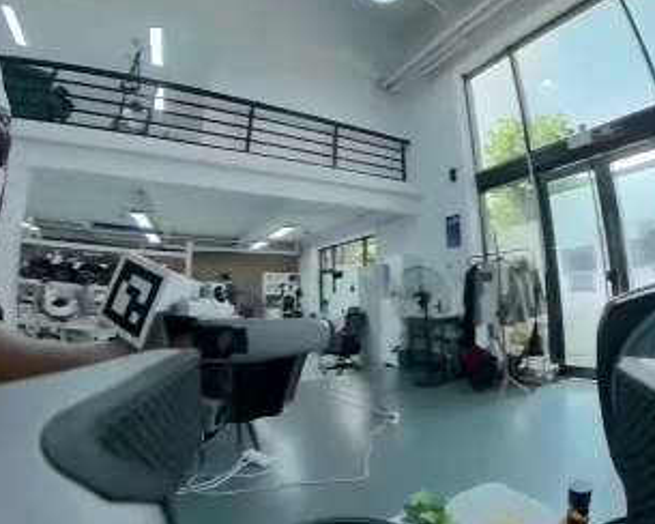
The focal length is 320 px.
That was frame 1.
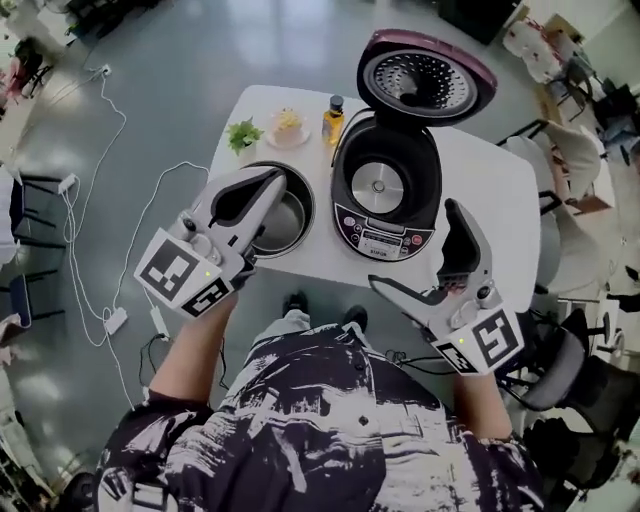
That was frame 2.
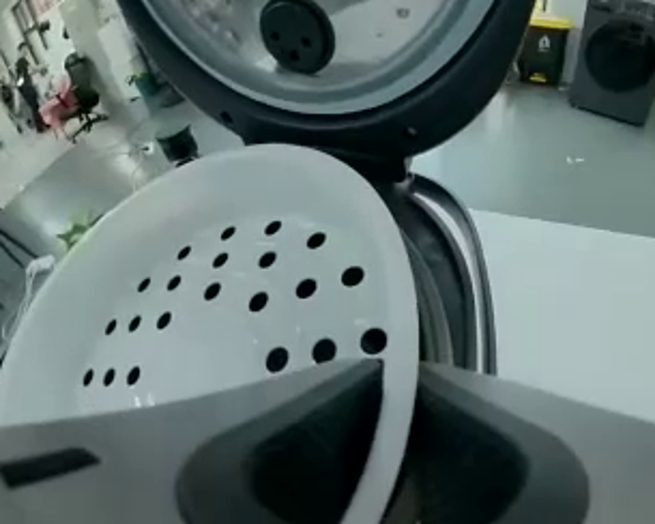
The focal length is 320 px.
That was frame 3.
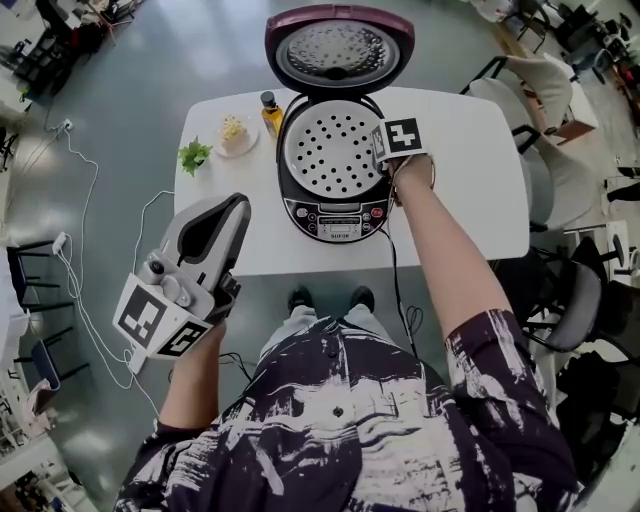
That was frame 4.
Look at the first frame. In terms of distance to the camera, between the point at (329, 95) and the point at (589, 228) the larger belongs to the point at (329, 95).
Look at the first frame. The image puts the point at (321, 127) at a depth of 15.5 ft.
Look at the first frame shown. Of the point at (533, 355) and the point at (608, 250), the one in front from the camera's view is the point at (608, 250).
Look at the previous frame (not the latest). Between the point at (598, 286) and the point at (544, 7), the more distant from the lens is the point at (544, 7).
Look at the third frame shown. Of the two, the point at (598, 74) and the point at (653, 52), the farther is the point at (598, 74).
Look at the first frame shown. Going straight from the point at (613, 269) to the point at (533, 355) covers 4.2 ft.
